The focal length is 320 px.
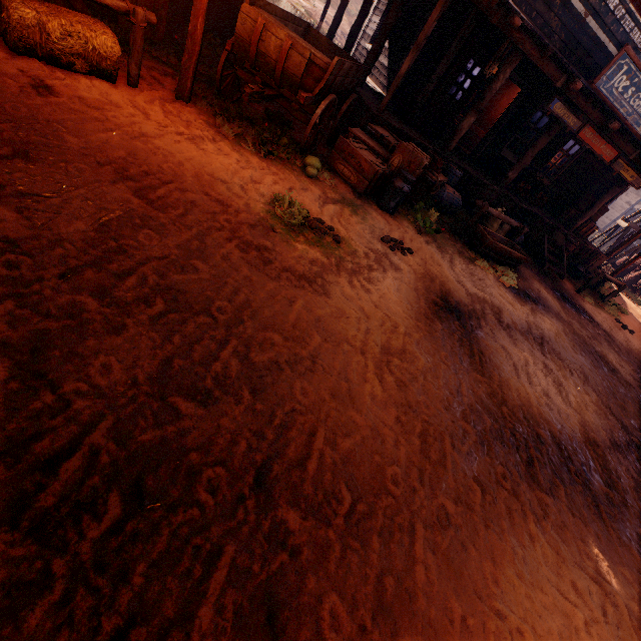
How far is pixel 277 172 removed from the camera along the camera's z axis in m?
5.17

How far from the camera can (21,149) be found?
2859mm

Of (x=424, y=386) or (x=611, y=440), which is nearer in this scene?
(x=424, y=386)

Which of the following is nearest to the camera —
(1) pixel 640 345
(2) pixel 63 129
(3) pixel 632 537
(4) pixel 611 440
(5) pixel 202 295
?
(5) pixel 202 295

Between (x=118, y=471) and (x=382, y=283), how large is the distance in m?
3.62

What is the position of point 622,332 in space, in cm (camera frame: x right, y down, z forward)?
(952, 36, 1010)

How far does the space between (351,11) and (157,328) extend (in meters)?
39.7

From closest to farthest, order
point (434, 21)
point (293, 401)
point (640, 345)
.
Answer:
point (293, 401)
point (434, 21)
point (640, 345)

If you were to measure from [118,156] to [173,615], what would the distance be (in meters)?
4.01

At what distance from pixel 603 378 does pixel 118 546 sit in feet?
27.3

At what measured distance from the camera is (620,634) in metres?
2.62

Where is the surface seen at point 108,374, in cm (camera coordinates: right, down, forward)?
(-133, 34, 202)

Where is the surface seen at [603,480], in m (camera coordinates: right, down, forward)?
(3.55, 2.00, 4.02)

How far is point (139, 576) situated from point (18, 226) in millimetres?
2493

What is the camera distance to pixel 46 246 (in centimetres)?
237

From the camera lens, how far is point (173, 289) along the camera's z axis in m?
2.68

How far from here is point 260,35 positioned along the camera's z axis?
181 inches

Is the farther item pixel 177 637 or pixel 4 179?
pixel 4 179

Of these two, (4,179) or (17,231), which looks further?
(4,179)

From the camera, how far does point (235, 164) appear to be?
462 cm

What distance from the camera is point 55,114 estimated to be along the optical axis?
133 inches

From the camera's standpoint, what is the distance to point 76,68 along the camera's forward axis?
4113mm

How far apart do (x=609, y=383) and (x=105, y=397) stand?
27.8 ft
